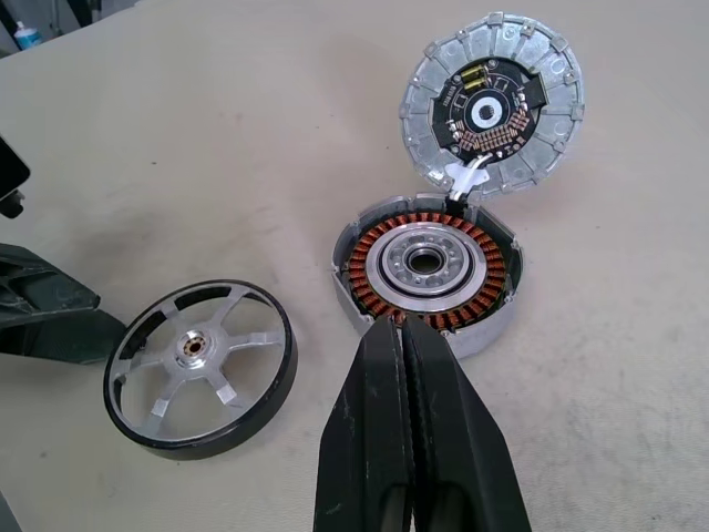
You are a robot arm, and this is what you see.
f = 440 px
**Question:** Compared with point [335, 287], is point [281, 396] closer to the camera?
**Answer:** yes

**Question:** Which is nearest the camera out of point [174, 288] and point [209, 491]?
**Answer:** Going with point [209, 491].

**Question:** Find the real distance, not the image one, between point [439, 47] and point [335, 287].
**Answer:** Looks like 138 millimetres.

